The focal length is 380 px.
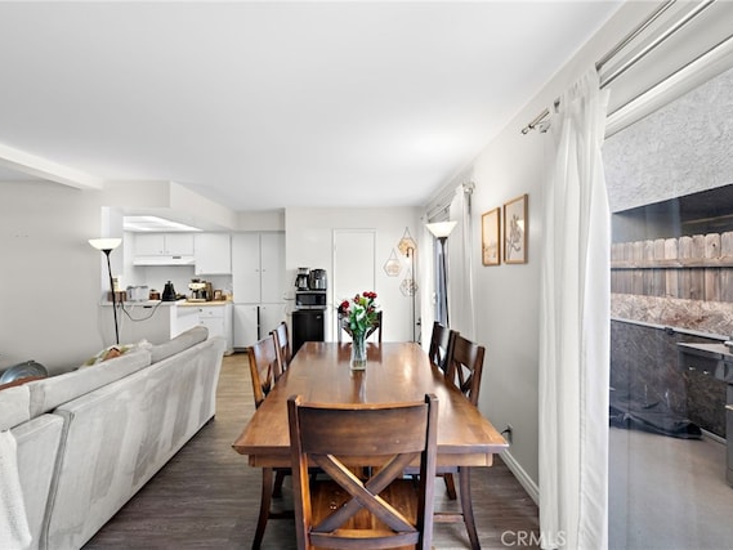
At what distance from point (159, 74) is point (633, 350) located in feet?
8.56

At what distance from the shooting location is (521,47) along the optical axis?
178 cm

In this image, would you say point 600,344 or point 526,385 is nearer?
point 600,344

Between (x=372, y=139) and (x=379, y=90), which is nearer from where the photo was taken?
(x=379, y=90)

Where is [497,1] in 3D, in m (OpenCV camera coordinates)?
(0.50, -1.04, 1.47)

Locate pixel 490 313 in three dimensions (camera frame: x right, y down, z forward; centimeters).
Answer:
(96, 30, 301)

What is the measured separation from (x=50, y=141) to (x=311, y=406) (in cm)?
330

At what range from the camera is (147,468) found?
2422mm

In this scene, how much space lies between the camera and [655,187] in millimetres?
1493

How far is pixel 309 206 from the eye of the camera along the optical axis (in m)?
6.11

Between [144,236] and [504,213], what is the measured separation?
6.36 m

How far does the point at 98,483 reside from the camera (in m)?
1.92

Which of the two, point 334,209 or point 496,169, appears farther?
point 334,209

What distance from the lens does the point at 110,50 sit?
69.0 inches

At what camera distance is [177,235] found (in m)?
6.72

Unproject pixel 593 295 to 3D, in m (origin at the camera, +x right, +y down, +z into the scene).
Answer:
(0.89, 0.08, 1.53)

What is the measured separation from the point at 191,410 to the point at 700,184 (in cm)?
335

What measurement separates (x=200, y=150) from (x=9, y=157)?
1555 mm

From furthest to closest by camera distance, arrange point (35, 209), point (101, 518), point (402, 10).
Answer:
point (35, 209) → point (101, 518) → point (402, 10)

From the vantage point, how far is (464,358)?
2087mm

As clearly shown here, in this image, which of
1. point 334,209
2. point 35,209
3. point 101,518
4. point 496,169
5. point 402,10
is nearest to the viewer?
point 402,10

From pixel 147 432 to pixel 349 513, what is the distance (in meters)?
1.78

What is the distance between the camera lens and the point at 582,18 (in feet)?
5.20
